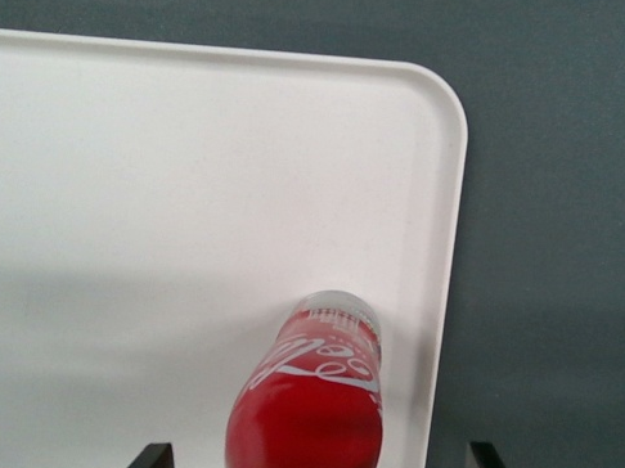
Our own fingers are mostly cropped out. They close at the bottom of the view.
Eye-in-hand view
[request] Straight-line distance, gripper fingertips to the small slim red coke bottle at pixel [315, 412]?
[reply] ~17mm
